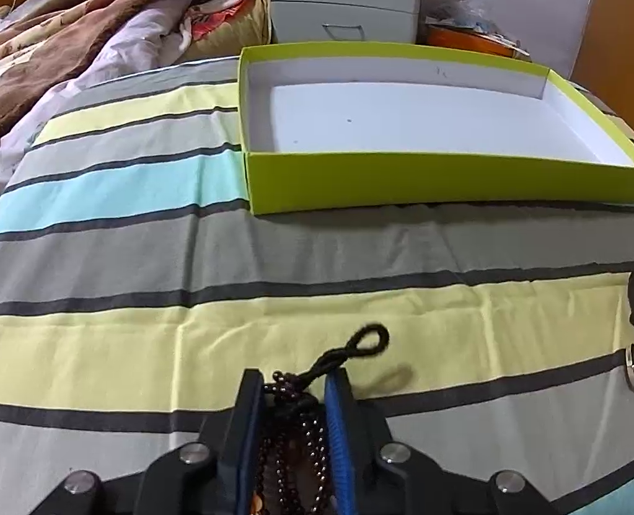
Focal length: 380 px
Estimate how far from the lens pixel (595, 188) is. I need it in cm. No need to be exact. 19
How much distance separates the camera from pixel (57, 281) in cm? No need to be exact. 15
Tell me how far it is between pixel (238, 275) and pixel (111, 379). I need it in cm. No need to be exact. 7
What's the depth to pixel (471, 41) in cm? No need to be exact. 99
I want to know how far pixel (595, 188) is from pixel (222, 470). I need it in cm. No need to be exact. 25
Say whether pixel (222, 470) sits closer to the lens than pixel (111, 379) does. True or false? True
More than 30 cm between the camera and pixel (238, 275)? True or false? False
